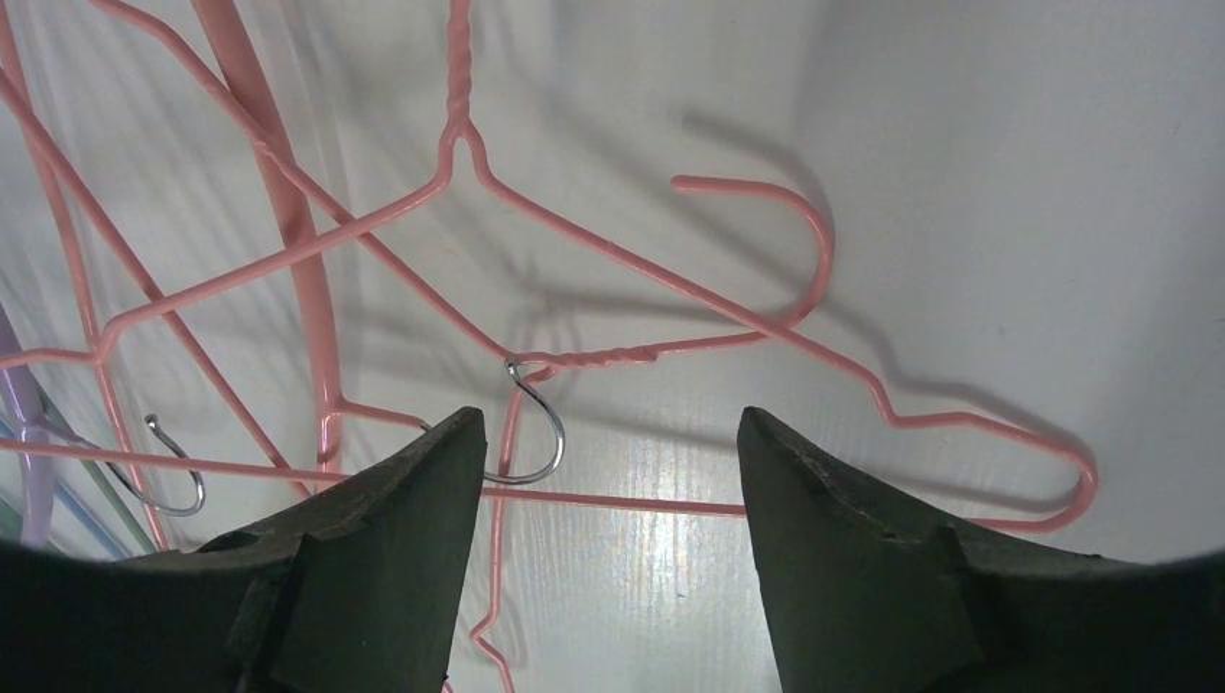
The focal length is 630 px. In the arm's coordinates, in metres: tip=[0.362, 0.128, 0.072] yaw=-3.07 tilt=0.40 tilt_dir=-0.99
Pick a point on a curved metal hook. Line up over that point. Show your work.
Curved metal hook: pixel (192, 508)
Going straight down, the gripper lands at: (650, 303)
Offset right in the picture ≈ -0.224 m
Offset up in the picture ≈ -0.135 m
Picture right, in the arm's axes = (cos(yaw), sin(yaw)) = (cos(-3.07), sin(-3.07)) = (-0.997, -0.072)
Picture up, in the arm's axes = (-sin(yaw), cos(yaw)) = (0.072, -0.997)
Move = offset right · picture right + offset up · picture up = -0.224 · (-0.997, -0.072) + (-0.135) · (0.072, -0.997) = (0.214, 0.151) m
New position = tip + move = (0.362, 0.128) + (0.214, 0.151) = (0.576, 0.279) m
Length of the move = √(0.214² + 0.151²) = 0.262 m
Lined up to begin with (within 0.02 m)? 0.262 ≥ 0.02, so no
